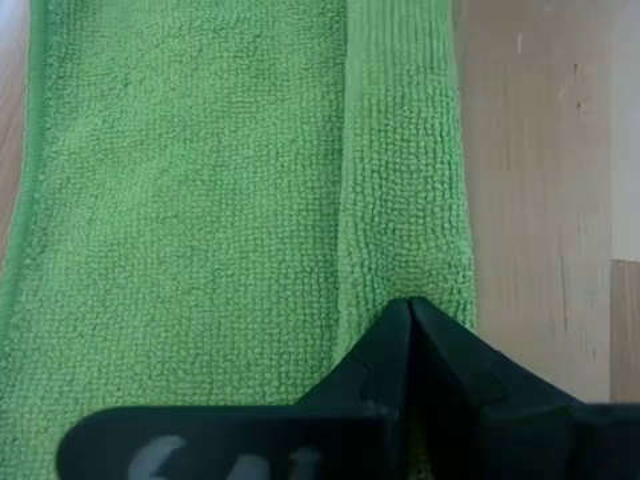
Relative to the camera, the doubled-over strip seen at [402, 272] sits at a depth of 9.6 centimeters.
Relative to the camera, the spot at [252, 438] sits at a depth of 3.6 centimeters.
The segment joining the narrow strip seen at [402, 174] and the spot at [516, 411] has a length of 6.2 centimeters.
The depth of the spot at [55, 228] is 12.6 centimeters.
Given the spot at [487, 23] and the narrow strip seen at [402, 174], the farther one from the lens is the spot at [487, 23].
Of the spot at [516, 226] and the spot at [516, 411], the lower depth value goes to the spot at [516, 411].
